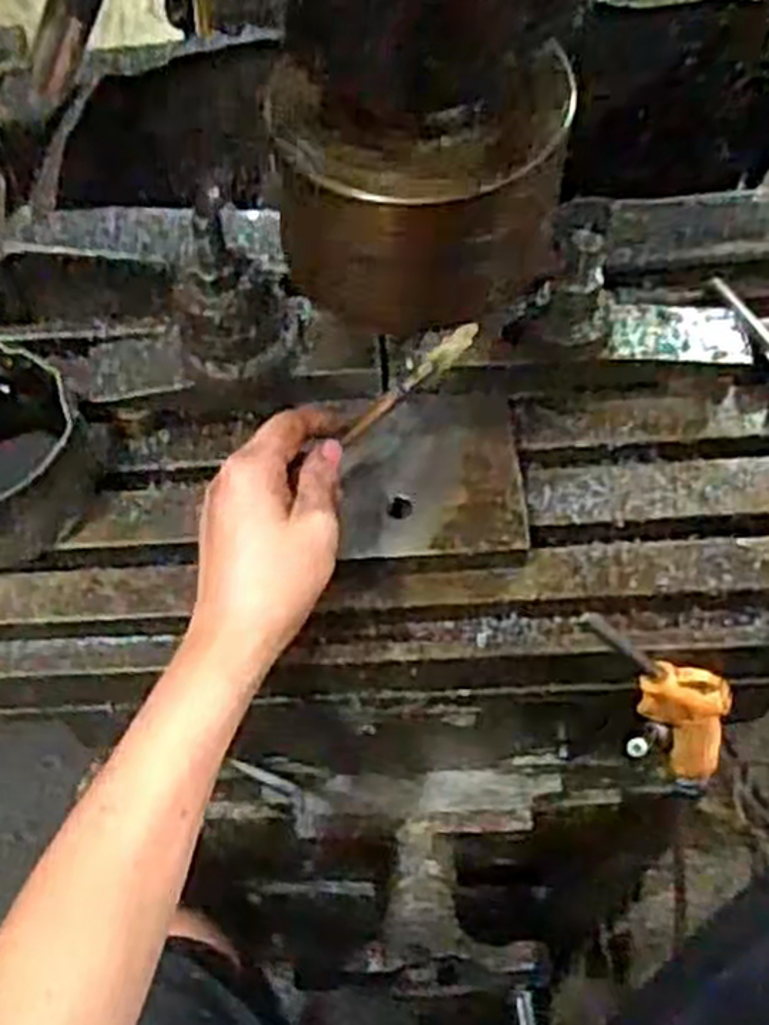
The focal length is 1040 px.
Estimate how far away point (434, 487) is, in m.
0.543
